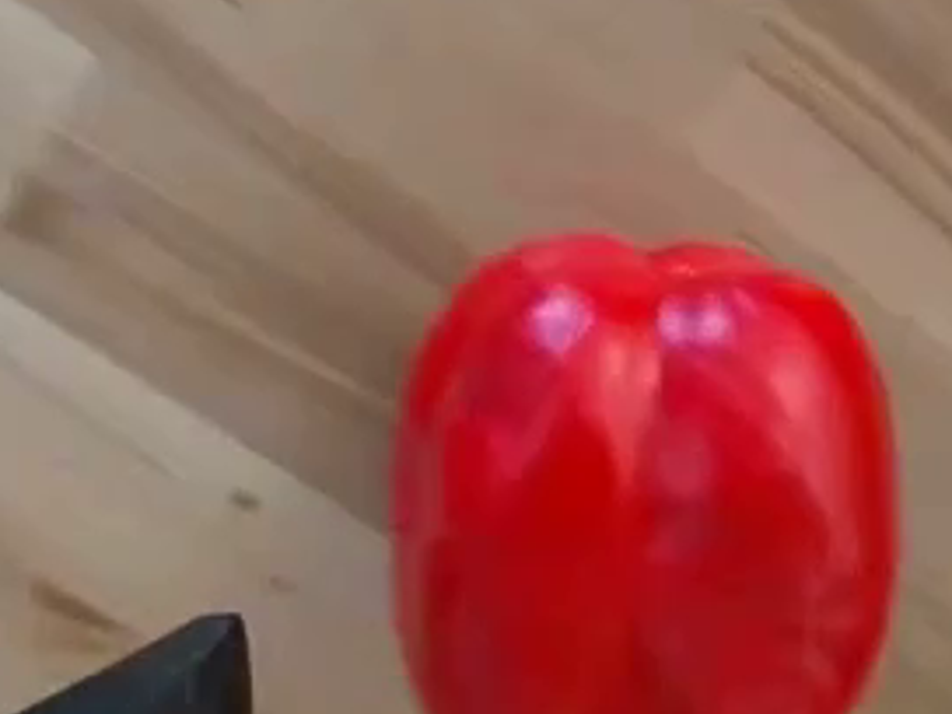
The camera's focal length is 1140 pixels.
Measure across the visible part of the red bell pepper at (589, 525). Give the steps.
Actual size ~ 7.0 cm
Endpoints: (393, 525), (894, 525)
Size in the image = 894 - 393 = 501 px
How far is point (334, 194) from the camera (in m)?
0.198
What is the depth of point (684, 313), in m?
0.147
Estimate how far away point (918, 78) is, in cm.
19.4
